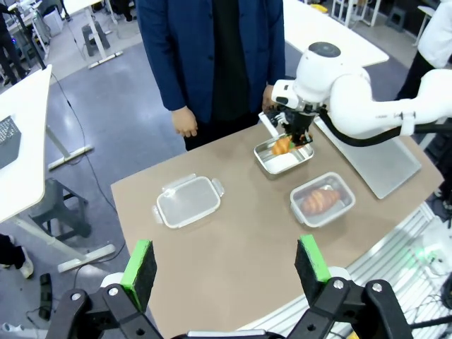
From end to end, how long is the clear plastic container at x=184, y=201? around 232 mm
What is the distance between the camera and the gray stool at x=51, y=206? around 1339 mm
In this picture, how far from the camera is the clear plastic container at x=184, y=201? around 795 mm
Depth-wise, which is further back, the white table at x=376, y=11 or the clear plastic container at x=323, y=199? the white table
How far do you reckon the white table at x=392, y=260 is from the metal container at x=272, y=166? around 589 mm
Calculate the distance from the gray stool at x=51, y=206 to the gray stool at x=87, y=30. around 2997 mm
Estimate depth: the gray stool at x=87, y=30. around 2984 mm
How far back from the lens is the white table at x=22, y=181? around 874 mm
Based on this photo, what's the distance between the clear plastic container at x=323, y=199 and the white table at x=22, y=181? around 1207 mm
